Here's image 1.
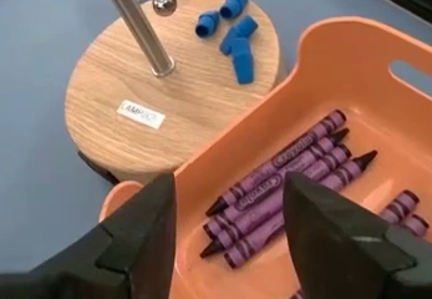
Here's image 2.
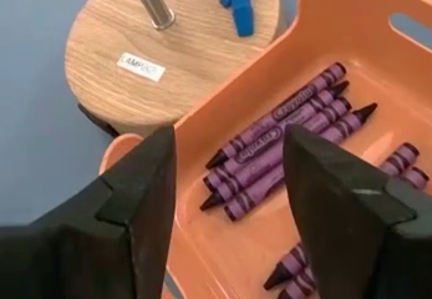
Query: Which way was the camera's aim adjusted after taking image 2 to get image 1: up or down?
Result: up
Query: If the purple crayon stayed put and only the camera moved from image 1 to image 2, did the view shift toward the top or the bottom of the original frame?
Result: the bottom
